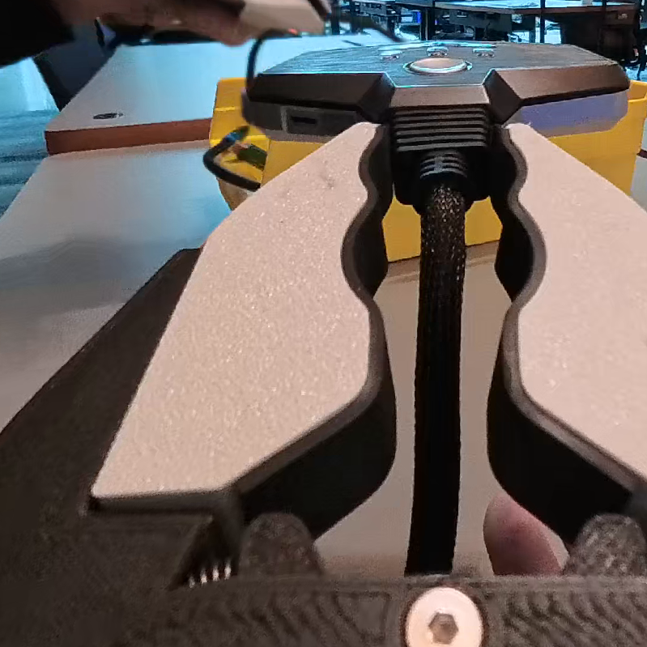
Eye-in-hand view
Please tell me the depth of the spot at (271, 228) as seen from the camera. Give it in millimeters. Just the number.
100
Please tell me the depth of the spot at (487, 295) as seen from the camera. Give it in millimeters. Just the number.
376
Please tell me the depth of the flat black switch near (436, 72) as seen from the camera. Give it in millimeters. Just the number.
149
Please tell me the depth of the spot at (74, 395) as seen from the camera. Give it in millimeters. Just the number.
83
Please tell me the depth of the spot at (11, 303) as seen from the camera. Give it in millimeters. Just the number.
430
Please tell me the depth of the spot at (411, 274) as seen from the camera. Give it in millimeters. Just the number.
411
